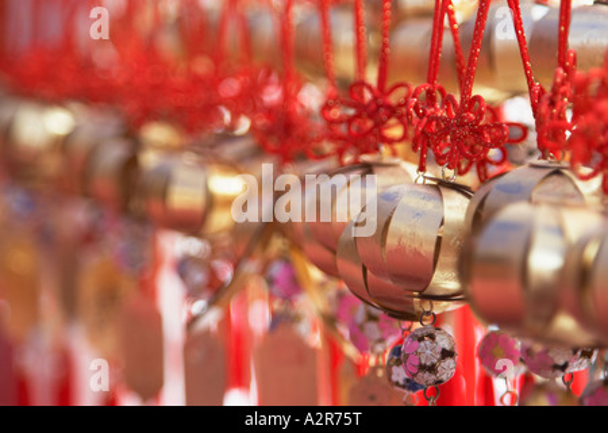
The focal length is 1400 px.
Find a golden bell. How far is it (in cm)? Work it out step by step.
Pixel: (408, 249)
Edge pixels: (373, 303), (451, 184)
Apparent size = sqrt((451 - 373)**2 + (303 - 184)**2) = 142 px
Actual size ~ 4.5 cm
Distance from the camera = focal length * actual size / apparent size = 1400 * 4.5 / 142 = 44.4 cm
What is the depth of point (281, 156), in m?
0.621
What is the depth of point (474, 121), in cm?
45.3
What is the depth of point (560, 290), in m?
0.378
